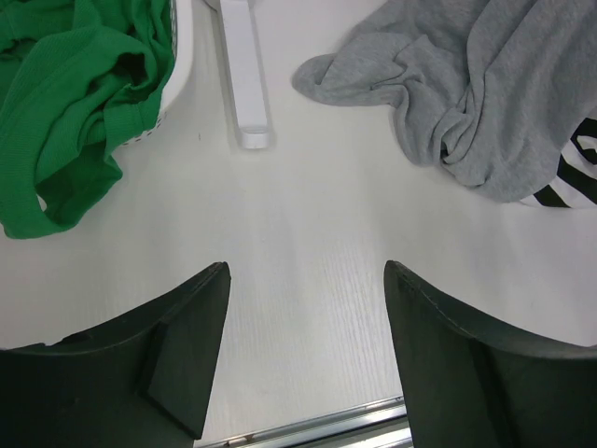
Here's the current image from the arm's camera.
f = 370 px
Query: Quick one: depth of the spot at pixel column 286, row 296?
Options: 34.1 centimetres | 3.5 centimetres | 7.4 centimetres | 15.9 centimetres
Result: 34.1 centimetres
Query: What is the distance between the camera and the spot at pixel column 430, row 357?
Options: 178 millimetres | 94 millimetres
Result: 94 millimetres
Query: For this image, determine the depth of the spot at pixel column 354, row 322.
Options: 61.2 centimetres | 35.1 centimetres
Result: 35.1 centimetres
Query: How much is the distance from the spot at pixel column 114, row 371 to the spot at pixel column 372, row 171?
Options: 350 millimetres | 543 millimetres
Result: 350 millimetres
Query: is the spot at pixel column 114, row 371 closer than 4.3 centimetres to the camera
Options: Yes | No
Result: No
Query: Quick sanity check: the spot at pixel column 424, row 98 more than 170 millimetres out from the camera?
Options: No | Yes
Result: Yes
